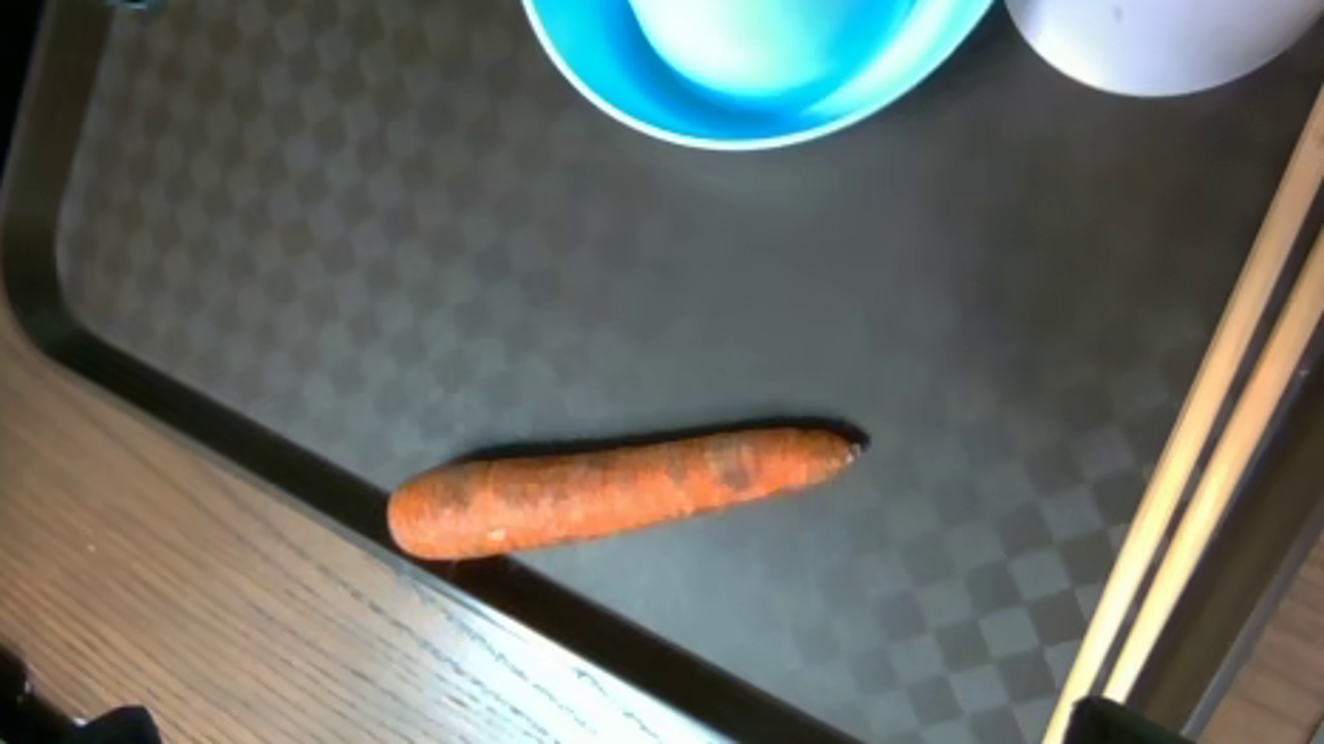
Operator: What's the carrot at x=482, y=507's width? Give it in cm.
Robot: 2.2 cm
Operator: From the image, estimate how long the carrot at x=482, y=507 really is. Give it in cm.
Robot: 13.3 cm
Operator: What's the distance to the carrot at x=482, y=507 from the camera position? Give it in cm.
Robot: 25.8 cm
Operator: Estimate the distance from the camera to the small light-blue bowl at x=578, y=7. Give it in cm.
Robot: 22.8 cm
